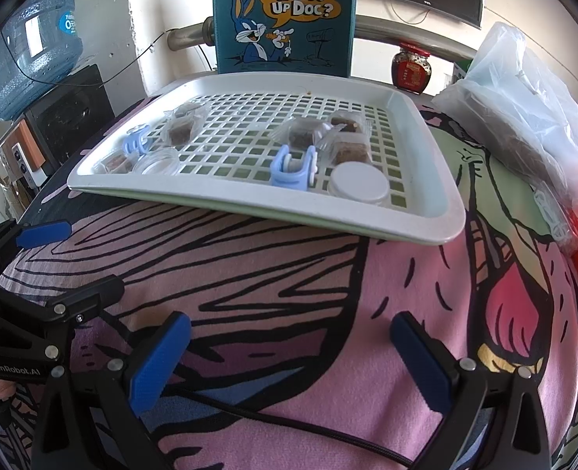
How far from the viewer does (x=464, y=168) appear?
0.643 ft

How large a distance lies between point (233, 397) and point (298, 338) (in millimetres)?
42

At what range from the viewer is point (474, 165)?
0.659 ft

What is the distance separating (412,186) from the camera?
157 millimetres

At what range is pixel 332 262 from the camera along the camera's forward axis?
13.3cm

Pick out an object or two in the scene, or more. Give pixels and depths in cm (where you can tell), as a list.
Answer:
- white slotted tray [431, 222]: 10.4 cm
- water bottle [32, 46]
- clear round dish [157, 161]
- bulky plastic bag [529, 109]
- dark jar [411, 69]: 33.3 cm
- white-lidded round jar [359, 183]: 13.9 cm

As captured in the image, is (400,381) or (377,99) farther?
(377,99)

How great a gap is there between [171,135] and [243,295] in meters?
0.16

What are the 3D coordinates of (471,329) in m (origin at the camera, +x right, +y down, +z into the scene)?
(0.104, 0.052, 0.100)

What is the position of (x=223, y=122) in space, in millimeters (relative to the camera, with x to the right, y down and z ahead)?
(-68, -117, 224)

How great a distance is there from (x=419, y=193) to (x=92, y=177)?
24.2 cm

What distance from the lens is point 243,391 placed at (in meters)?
0.09

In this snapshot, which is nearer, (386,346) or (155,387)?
(155,387)

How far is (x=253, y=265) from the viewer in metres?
0.13

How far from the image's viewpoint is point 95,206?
0.17 metres

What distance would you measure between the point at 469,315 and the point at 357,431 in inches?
3.54

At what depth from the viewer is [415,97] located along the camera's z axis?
13.76 inches

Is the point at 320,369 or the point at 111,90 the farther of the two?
the point at 111,90
